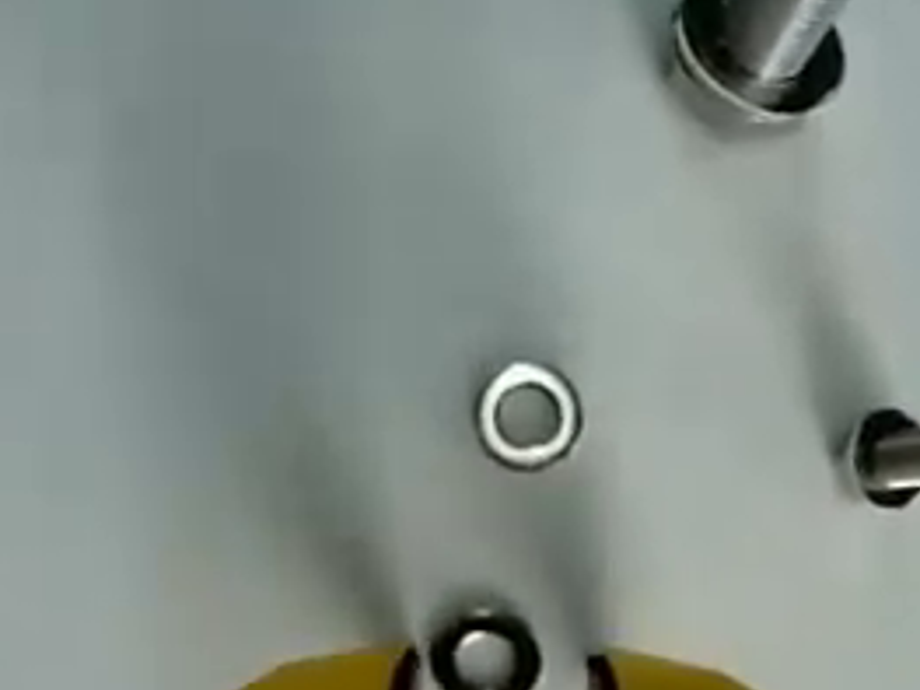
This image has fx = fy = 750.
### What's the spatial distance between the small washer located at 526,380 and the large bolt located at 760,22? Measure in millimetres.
Looks like 77mm.

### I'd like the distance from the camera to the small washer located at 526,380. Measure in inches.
5.2in from the camera.

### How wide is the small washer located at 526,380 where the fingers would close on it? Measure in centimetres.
I'd say 1.8cm.

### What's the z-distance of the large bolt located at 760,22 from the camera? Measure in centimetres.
11.6cm from the camera.

